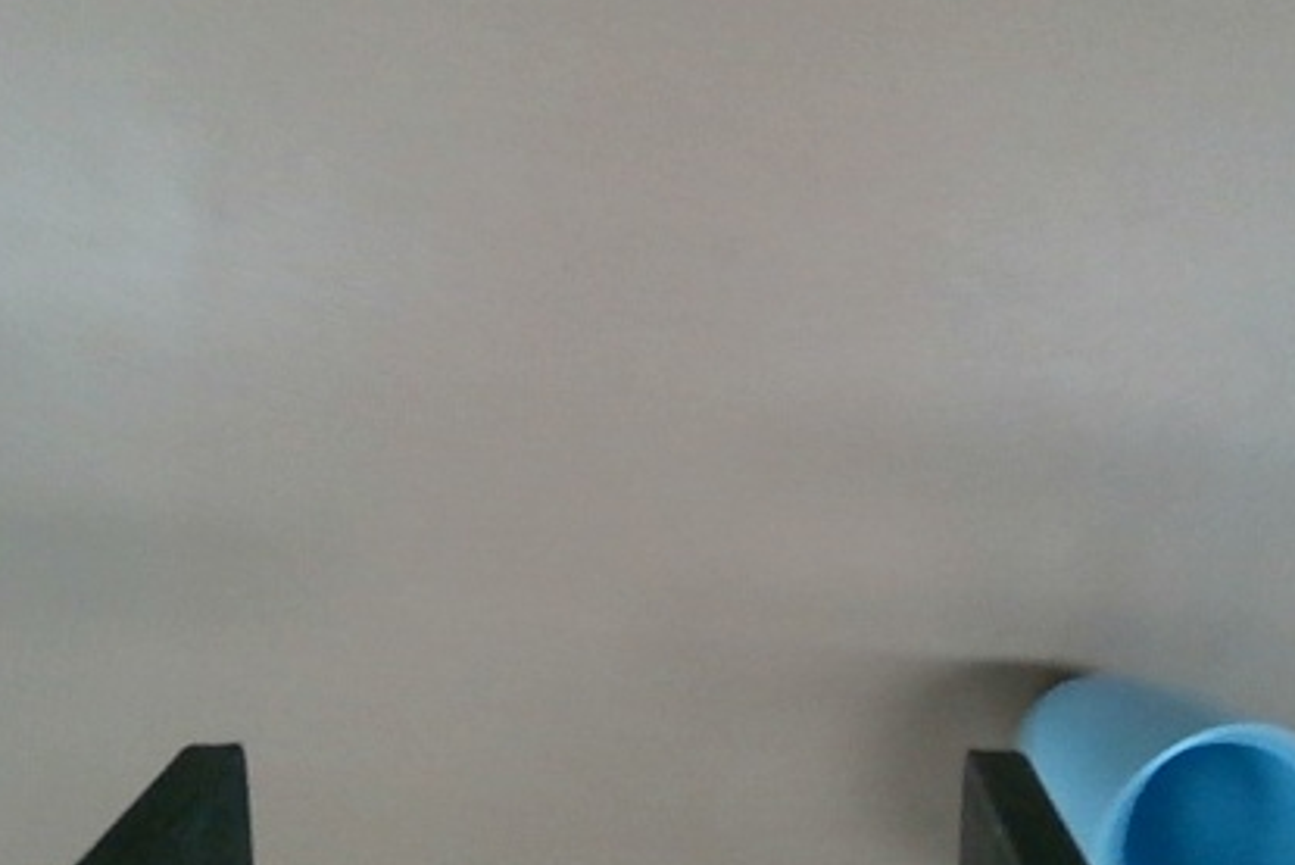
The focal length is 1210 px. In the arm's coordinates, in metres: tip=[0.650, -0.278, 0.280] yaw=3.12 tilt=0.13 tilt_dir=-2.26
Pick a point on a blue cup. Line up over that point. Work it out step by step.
Blue cup: pixel (1187, 800)
Going straight down, the gripper lands at: (593, 545)
Offset right in the image ~ 0.201 m
Offset up in the image ~ -0.088 m
Image right, in the arm's axes = (cos(yaw), sin(yaw)) = (cos(3.12), sin(3.12)) = (-1.000, 0.022)
Image up, in the arm's axes = (-sin(yaw), cos(yaw)) = (-0.022, -1.000)
Move = offset right * image right + offset up * image up = 0.201 * (-1.000, 0.022) + (-0.088) * (-0.022, -1.000) = (-0.199, 0.092) m
Target = tip + move = (0.650, -0.278) + (-0.199, 0.092) = (0.451, -0.186) m
Length of the move = sqrt((-0.199)**2 + 0.092**2) = 0.219 m
Already lined up (within 0.02 m)? 0.219 >= 0.02, so no
